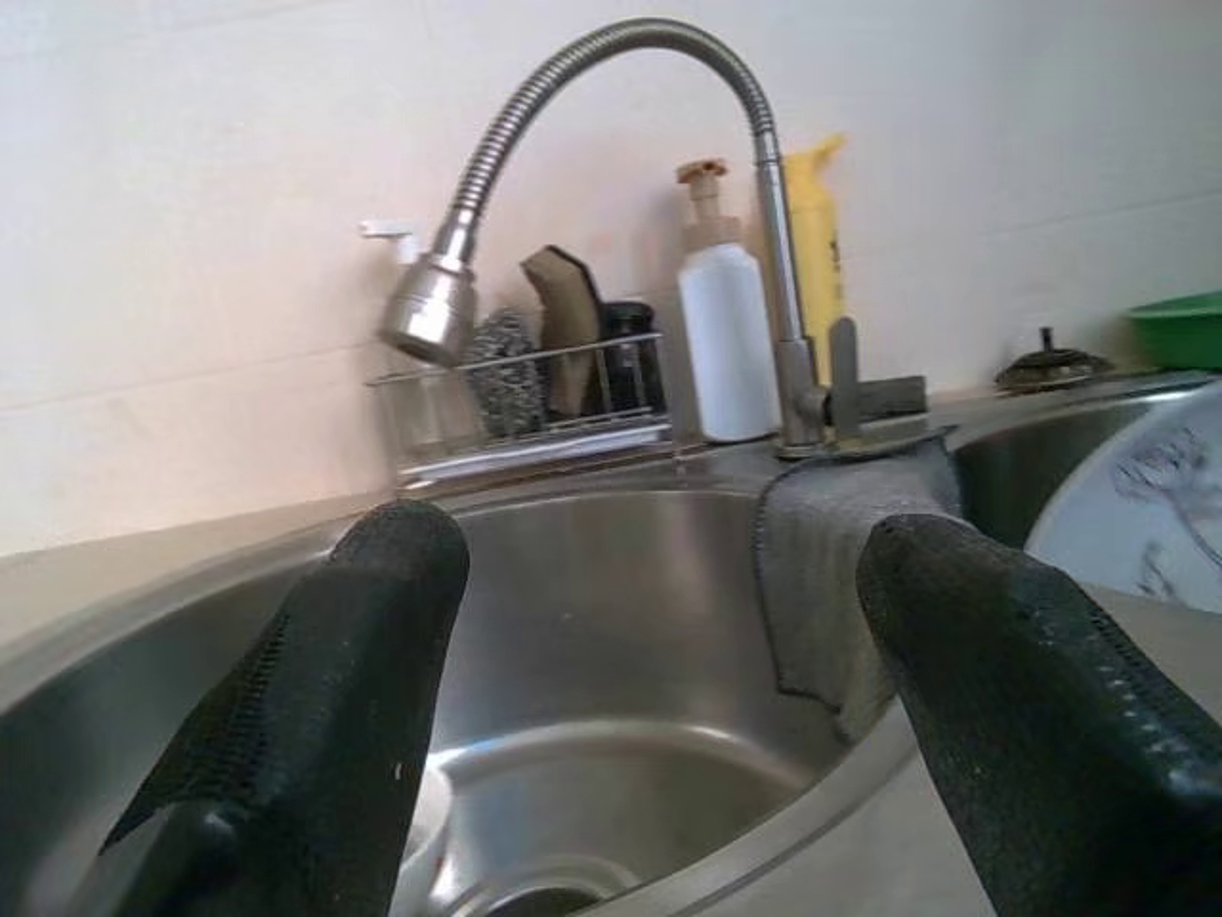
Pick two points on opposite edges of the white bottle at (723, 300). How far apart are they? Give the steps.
True size ≈ 19.7 cm
Opposite edges: (701, 161), (745, 440)
Apparent size = sqrt((745 - 701)^2 + (440 - 161)^2) = 282 px
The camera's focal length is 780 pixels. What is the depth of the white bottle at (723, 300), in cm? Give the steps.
Distance = focal length * true size / apparent size = 780 * 19.7 / 282 = 54.5 cm
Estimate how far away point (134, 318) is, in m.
0.600
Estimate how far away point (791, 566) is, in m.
0.414
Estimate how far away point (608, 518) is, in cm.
51.8
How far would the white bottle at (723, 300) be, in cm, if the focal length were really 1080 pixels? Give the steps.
Distance = focal length * true size / apparent size = 1080 * 19.7 / 282 = 75.4 cm
